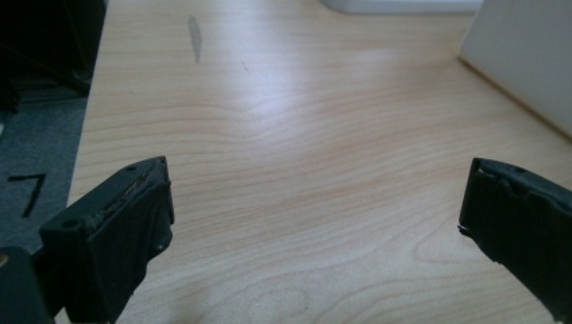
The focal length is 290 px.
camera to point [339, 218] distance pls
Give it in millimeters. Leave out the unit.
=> 138
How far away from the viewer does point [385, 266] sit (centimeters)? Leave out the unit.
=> 12.4
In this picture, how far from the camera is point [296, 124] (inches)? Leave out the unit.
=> 7.2
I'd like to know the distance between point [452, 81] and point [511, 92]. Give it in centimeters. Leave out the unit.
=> 4.4
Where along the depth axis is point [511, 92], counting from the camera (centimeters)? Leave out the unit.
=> 23.2
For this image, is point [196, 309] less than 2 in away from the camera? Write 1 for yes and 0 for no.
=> 0
